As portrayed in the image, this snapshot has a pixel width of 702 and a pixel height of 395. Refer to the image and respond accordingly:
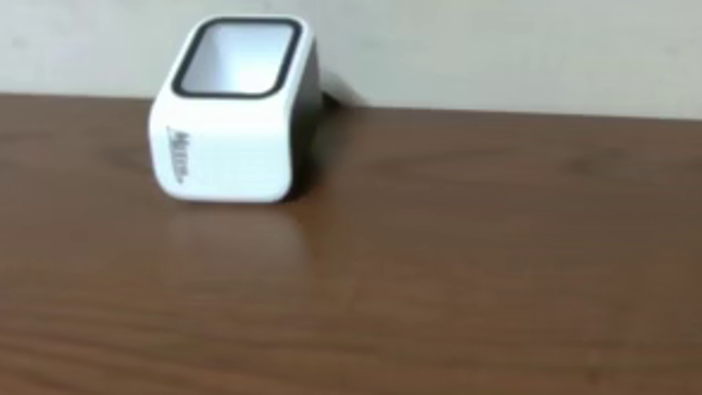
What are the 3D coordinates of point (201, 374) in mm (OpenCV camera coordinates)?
(-66, 81, 368)

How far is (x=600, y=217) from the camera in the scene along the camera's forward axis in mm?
451

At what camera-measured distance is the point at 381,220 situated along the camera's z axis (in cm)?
47.3

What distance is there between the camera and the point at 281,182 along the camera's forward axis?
491 mm

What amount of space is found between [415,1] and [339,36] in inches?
2.63

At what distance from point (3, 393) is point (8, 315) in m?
0.062

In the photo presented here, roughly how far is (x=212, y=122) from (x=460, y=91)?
8.27 inches

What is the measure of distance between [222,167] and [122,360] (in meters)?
0.147

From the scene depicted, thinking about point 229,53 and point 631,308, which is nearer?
point 631,308

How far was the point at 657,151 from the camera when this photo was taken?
521 mm

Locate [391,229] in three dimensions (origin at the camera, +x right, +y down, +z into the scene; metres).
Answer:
(0.026, 0.019, 0.463)

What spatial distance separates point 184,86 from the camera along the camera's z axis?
50.6 cm

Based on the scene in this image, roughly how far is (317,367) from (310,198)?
0.162 m

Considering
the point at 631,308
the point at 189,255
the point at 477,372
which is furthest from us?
the point at 189,255

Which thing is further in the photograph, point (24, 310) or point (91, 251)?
point (91, 251)

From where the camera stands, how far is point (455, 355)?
1.174 ft

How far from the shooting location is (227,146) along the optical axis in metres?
0.484

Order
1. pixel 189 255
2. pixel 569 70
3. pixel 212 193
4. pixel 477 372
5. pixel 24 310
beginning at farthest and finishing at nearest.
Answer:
pixel 569 70, pixel 212 193, pixel 189 255, pixel 24 310, pixel 477 372

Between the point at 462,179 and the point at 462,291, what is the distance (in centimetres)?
12.6

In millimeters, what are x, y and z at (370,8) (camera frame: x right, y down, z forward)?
(17, -141, 591)

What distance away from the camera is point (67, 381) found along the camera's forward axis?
0.374 m

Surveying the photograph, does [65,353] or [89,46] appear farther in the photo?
[89,46]

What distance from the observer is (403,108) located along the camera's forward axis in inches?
24.54
